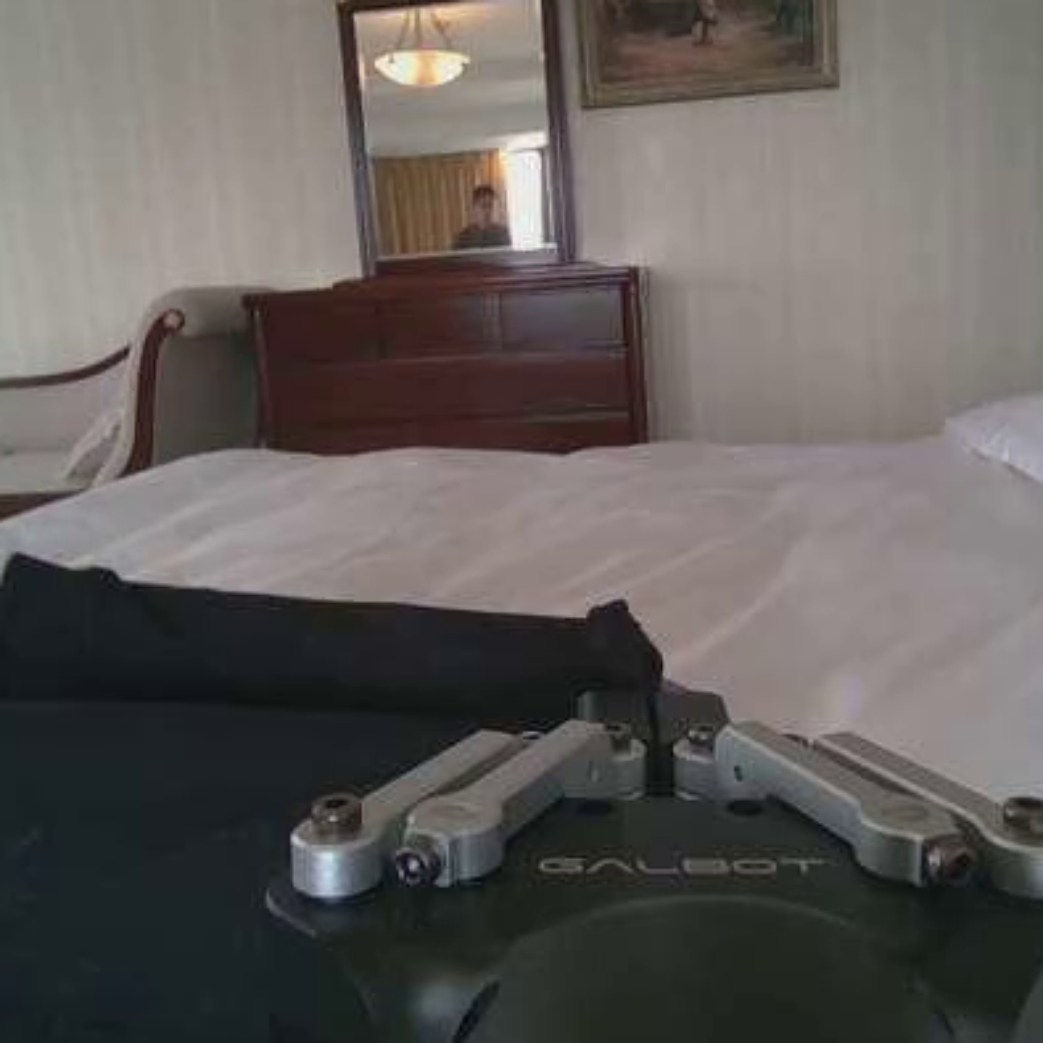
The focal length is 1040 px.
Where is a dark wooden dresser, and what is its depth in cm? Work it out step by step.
Position in the image: (516, 360)
Edges: (261, 364), (644, 356)
Span in pixels = √((644 - 261)² + (364 - 356)²) = 383 px
Physical span ≈ 114.0 cm
Depth = focal length × physical span / span in pixels = 1040 × 114.0 / 383 = 309.6 cm
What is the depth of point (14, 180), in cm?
354.4
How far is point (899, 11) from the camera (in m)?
3.154
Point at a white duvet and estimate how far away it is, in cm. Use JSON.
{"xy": [914, 598], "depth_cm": 70.0}
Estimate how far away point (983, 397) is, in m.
3.329
